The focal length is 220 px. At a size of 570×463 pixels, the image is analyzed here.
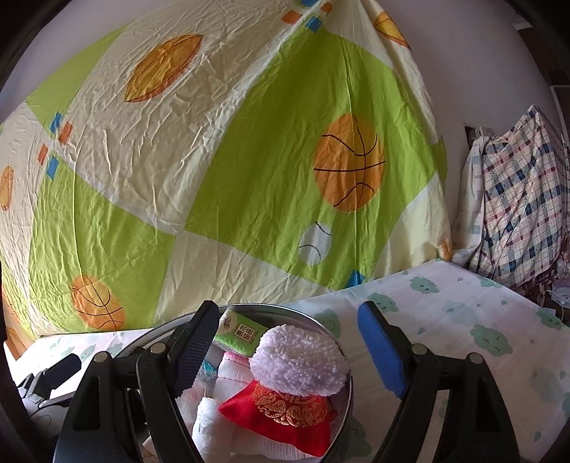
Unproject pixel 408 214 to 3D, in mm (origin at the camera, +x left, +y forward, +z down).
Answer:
(-226, 365, -58)

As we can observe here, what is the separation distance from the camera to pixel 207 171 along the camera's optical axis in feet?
0.956

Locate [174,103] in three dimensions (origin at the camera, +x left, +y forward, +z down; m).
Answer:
(0.173, 0.249, -0.216)

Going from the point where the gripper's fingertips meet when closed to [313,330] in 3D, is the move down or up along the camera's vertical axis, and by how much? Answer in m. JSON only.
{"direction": "down", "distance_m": 0.053}

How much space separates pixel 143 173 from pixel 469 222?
2.100 ft

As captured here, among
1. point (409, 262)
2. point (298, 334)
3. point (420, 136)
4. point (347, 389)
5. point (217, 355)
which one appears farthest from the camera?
point (409, 262)

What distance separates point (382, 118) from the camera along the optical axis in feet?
1.033

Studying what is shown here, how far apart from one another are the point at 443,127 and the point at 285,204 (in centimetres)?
41.9

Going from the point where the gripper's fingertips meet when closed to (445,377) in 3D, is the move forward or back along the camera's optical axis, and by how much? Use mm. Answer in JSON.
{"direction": "back", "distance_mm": 74}

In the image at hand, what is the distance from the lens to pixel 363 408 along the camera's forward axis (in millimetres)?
156

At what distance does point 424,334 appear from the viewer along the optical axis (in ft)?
0.730

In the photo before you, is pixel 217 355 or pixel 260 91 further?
pixel 260 91

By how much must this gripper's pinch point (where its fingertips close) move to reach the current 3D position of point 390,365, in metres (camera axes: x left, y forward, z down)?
(-0.041, -0.057, 0.012)

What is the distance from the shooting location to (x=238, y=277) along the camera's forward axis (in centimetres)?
36.6

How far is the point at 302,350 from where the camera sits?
140mm

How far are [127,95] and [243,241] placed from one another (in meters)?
0.336

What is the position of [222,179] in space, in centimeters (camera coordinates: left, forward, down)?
(9.7, 30.6, -9.8)

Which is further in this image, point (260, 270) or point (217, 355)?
point (260, 270)

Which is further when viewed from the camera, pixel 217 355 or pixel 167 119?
pixel 167 119

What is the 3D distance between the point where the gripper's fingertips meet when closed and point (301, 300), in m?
0.250

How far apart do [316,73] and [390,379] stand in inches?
16.18

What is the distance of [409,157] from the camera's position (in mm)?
325

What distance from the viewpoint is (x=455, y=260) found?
372 millimetres

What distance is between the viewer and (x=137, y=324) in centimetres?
35.1

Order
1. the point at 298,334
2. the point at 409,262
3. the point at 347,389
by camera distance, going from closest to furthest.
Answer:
the point at 347,389 → the point at 298,334 → the point at 409,262

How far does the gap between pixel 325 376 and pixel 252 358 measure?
55mm

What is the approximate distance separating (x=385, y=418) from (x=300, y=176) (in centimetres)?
33.9
